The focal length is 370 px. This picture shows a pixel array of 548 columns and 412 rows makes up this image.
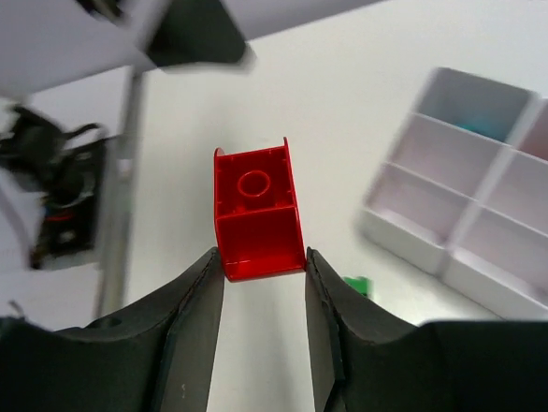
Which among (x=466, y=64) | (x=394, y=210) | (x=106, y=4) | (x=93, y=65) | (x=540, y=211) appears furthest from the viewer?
(x=93, y=65)

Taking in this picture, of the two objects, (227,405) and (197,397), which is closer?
(197,397)

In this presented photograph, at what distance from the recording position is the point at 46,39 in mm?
680

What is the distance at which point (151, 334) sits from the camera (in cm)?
6.6

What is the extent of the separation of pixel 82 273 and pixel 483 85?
52.4cm

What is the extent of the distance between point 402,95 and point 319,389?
510 mm

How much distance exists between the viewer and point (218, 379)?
38.6 centimetres

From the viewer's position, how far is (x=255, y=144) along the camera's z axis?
0.547m

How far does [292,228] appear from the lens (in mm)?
140

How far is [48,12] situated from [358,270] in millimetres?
673

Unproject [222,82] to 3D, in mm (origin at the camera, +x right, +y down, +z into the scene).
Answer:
(-90, -213, 641)

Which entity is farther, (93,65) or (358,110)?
(93,65)

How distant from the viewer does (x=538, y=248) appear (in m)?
0.307

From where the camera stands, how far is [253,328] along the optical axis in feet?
1.330

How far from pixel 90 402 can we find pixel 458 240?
1.104 feet

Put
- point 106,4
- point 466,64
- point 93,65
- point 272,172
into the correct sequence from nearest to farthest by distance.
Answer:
point 272,172 < point 106,4 < point 466,64 < point 93,65

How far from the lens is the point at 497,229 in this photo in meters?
0.326

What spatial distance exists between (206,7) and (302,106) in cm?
35.2

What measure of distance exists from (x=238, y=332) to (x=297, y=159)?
243mm

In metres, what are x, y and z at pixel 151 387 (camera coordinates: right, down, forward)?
(-0.021, 0.030, 0.060)

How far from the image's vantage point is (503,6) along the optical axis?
1.885 feet

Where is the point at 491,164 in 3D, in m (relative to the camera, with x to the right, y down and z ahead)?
(0.203, -0.039, 0.337)

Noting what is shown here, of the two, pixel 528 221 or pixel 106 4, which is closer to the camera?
pixel 106 4
